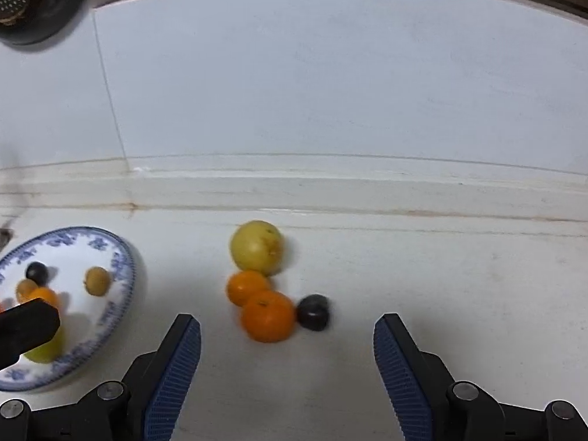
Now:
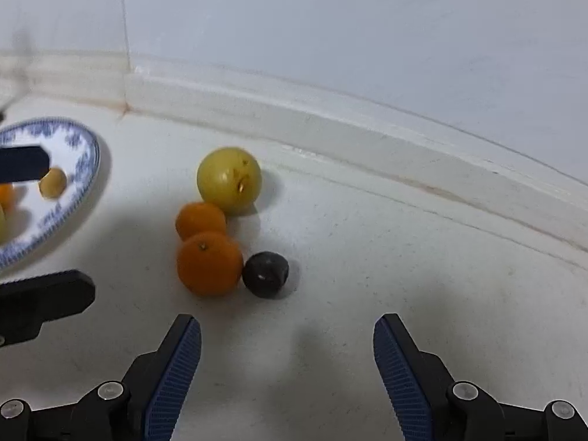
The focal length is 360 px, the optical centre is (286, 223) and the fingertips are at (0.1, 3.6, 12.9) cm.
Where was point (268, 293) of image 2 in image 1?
[320, 326]
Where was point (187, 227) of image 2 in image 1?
[238, 294]
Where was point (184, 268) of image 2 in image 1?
[250, 325]
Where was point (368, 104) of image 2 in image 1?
[347, 158]
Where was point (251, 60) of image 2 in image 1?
[242, 144]
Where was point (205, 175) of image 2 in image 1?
[239, 248]
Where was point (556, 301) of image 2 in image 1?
[539, 268]
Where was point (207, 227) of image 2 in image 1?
[256, 289]
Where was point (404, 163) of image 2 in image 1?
[388, 198]
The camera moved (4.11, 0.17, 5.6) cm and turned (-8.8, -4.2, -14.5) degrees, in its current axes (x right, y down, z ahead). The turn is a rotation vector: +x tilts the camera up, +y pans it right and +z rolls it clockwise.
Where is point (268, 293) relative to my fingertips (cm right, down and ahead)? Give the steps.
Match in image 1: (320, 326)
Lens distortion: small
Without the rotation = (320, 326) rotated by (8.8, 4.2, 14.5) degrees = (326, 278)
Parallax in x = 326 - 268 = 58 px
Pixels from centre = 326 - 286 = 40 px
Depth = (focal length * move right - pixels from centre * move ahead) / parallax = (360 * 4.11 - 40 * 5.6) / 58 = (1479.6 - 224) / 58 = 1255.6 / 58 = 21.6 cm
Right of the camera = (x - centre x) * depth / focal length = (268 - 286) * 21.6 / 360 = -1.1 cm
Down from the camera = (y - centre y) * depth / focal length = (293 - 223) * 21.6 / 360 = 4.2 cm
From the fingertips = (right, down, depth) - fingertips = (-1.1, 4.2, 21.6) - (0.1, 3.6, 12.9) = (-1.2, 0.6, 8.7) cm
Would the fingertips close on that exact spot? no
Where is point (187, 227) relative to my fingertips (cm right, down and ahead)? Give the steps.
Match in image 1: (238, 294)
Lens distortion: small
Without the rotation = (238, 294) rotated by (8.8, 4.2, 14.5) degrees = (256, 227)
Parallax in x = 256 - 187 = 69 px
Pixels from centre = 256 - 286 = -30 px
Depth = (focal length * move right - pixels from centre * move ahead) / parallax = (360 * 4.11 - (-30) * 5.6) / 69 = (1479.6 - (-168)) / 69 = 1647.6 / 69 = 23.9 cm
Right of the camera ≈ -6.8 cm
Down from the camera ≈ 0.3 cm
From the fingertips = (right, down, depth) - fingertips = (-6.8, 0.3, 23.9) - (0.1, 3.6, 12.9) = (-6.9, -3.3, 11.0) cm
Would the fingertips close on that exact spot? no
